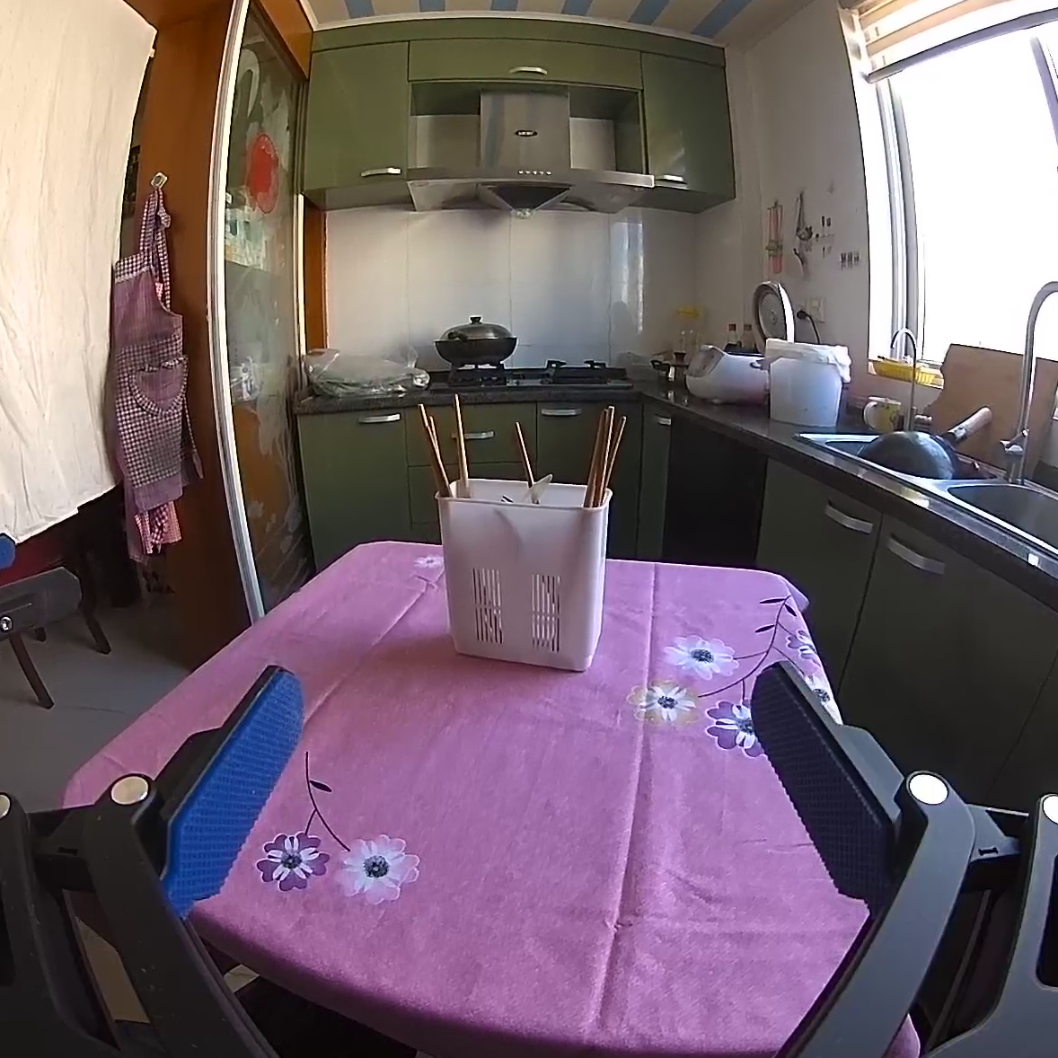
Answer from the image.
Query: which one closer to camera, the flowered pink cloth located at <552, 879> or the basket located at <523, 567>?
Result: flowered pink cloth
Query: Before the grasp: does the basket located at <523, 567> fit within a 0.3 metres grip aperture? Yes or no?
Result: Yes.
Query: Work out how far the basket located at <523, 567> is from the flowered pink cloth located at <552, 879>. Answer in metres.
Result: 0.257
